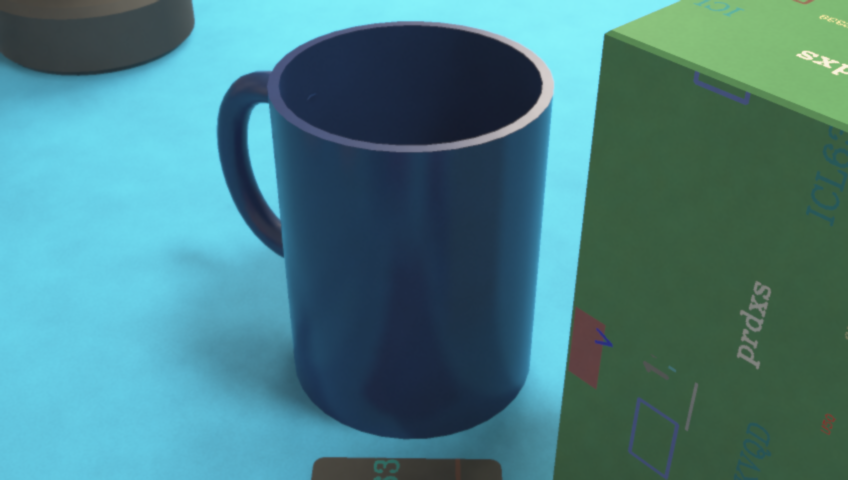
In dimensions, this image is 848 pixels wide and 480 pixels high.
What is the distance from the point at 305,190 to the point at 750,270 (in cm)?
12.2

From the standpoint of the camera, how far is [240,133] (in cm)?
31.7

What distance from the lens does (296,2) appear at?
0.562m

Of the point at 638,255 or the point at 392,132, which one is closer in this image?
the point at 638,255

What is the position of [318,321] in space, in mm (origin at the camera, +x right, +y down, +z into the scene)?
(-30, 23, 282)

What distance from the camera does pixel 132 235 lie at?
379 millimetres

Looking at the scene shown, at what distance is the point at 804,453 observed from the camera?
181 millimetres

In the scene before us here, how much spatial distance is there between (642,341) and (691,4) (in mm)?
67

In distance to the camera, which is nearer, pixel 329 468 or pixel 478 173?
pixel 478 173

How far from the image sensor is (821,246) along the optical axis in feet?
0.528

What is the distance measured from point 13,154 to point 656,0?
35.1 centimetres

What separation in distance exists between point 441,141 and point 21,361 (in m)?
0.153

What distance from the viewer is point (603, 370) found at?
215mm

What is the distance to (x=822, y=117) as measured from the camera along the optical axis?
0.499 ft

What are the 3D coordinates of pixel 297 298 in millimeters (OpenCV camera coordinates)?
(-36, 17, 288)

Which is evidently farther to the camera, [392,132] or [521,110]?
[392,132]

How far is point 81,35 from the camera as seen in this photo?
47.2cm

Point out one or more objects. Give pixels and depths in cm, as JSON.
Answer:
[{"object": "mug", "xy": [402, 222], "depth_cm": 24.9}]
